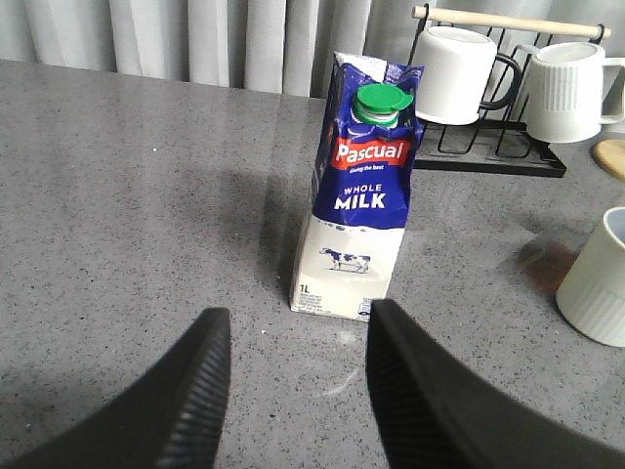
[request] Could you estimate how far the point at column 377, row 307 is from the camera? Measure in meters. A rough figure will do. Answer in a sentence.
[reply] Along the camera's viewing axis, the point at column 377, row 307 is 0.11 meters out.
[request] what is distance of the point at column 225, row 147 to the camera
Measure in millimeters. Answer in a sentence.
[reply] The range from the camera to the point at column 225, row 147 is 598 millimeters.
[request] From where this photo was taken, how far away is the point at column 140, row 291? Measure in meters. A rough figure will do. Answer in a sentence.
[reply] The z-distance from the camera to the point at column 140, row 291 is 0.40 meters.
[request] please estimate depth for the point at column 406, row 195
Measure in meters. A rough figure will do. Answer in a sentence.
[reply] The z-distance from the camera to the point at column 406, row 195 is 0.33 meters.
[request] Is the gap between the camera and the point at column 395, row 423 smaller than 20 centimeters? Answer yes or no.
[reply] yes
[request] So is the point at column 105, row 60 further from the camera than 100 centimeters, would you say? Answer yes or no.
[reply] no
